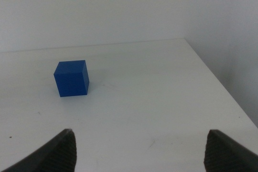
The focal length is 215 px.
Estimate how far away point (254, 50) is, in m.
0.529
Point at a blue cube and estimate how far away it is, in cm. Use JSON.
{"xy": [72, 79], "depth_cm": 39.3}
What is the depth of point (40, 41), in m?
0.612
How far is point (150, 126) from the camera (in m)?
0.332
